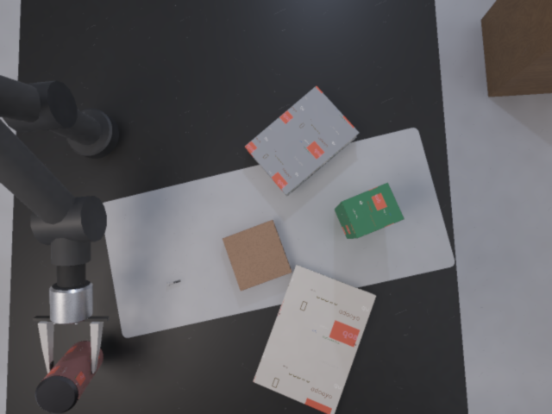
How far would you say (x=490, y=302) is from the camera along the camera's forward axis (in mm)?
1441

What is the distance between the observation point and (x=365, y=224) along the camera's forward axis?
57.3cm

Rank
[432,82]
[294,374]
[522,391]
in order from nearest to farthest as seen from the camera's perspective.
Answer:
[294,374] < [432,82] < [522,391]

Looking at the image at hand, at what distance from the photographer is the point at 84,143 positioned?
72.8cm

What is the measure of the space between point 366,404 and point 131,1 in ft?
3.198

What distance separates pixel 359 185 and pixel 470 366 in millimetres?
1142

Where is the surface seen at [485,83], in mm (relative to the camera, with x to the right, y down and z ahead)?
(882, -522, 1524)

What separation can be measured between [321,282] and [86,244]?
424 mm

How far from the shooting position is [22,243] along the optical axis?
770 mm

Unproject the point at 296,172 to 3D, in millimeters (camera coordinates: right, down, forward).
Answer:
(40, -68, 705)

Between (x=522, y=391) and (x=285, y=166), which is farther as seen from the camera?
(x=522, y=391)

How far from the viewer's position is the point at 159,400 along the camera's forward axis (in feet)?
2.350

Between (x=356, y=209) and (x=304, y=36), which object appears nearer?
(x=356, y=209)

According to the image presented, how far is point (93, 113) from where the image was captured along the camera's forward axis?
74.7 cm

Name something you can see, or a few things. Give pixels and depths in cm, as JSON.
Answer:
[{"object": "box", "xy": [257, 255], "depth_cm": 70.7}, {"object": "book", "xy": [302, 141], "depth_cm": 71.0}, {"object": "can", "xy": [67, 379], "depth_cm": 58.1}]

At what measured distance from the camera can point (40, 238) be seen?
58.1 centimetres

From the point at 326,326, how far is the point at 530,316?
118.5cm

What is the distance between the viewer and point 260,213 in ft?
2.411
